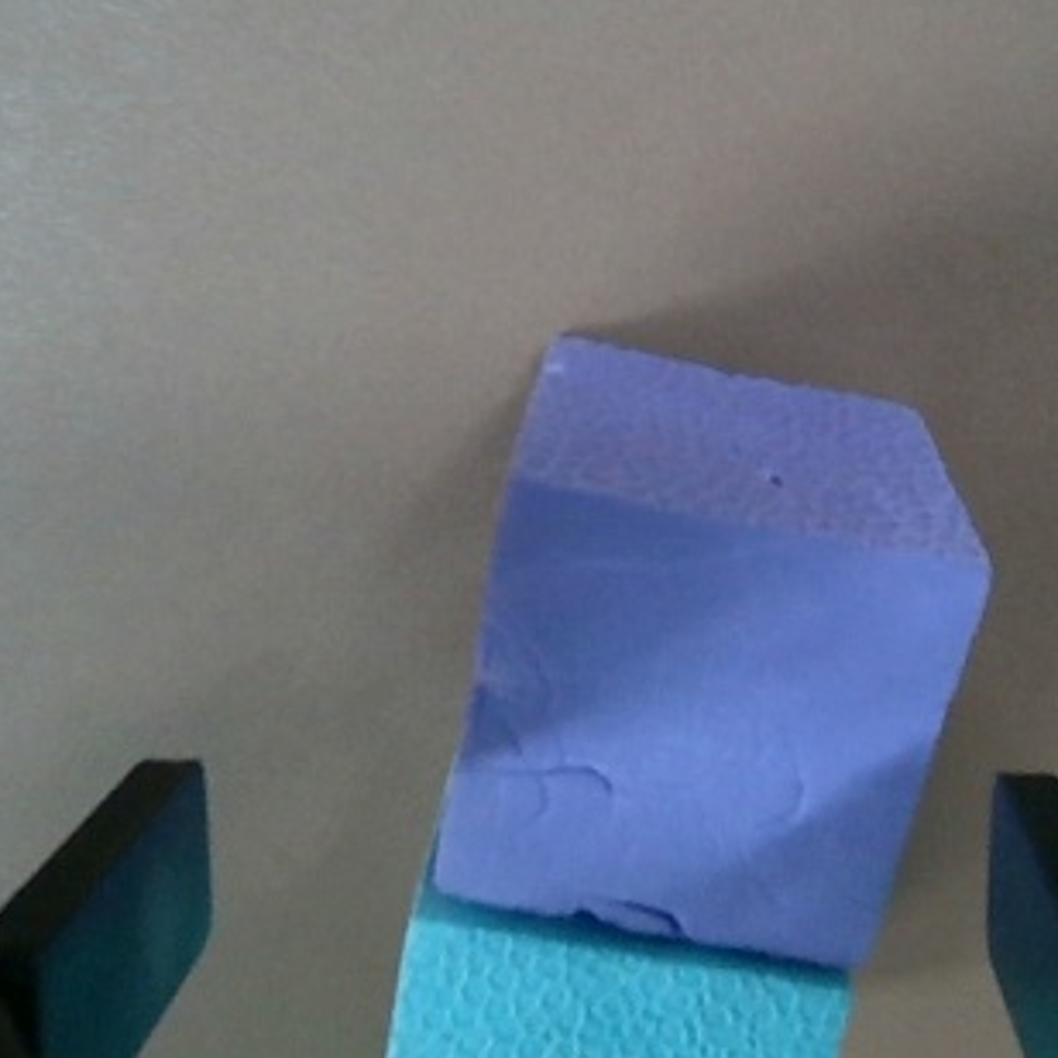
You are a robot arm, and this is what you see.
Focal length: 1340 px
From the image, the width of the purple block at pixel (x=736, y=571) is estimated at 55 millimeters.
A straight line from the light blue block at pixel (x=541, y=1028) to the purple block at pixel (x=736, y=571) would be 69 millimeters long.
